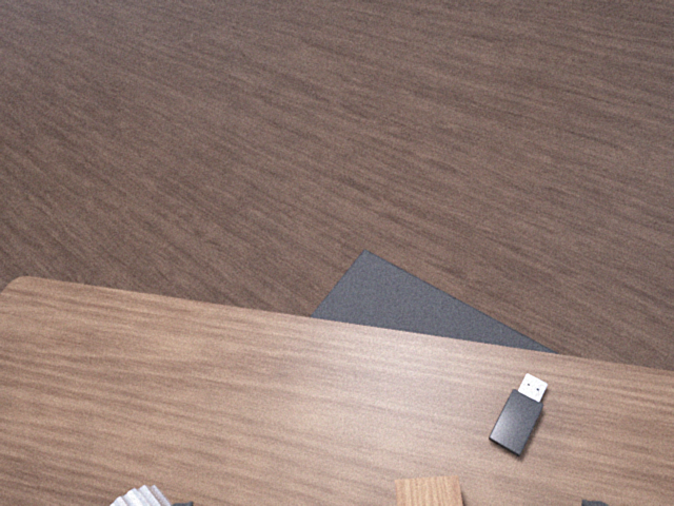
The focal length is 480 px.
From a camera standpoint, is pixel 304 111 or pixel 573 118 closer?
pixel 573 118

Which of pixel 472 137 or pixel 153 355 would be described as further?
pixel 472 137

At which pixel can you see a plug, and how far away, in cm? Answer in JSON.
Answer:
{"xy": [519, 415], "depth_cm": 26.7}

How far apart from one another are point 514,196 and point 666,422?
107.9cm

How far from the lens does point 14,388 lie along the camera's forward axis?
1.189ft

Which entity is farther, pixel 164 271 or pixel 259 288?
pixel 164 271

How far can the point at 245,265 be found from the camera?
134.7 centimetres

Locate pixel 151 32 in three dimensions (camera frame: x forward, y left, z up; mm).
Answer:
(2160, 830, 985)

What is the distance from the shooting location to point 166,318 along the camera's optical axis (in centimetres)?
36.5

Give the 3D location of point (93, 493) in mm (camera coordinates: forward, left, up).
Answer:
(306, 154, -152)

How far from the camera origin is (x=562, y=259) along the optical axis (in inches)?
45.02

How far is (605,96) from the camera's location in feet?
4.520

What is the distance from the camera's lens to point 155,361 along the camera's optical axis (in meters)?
0.347

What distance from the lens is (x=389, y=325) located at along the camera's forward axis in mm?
322

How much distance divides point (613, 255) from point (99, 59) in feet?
7.047

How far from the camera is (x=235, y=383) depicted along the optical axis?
32.4 cm

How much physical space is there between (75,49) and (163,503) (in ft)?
8.223

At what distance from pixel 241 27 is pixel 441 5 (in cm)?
81.4
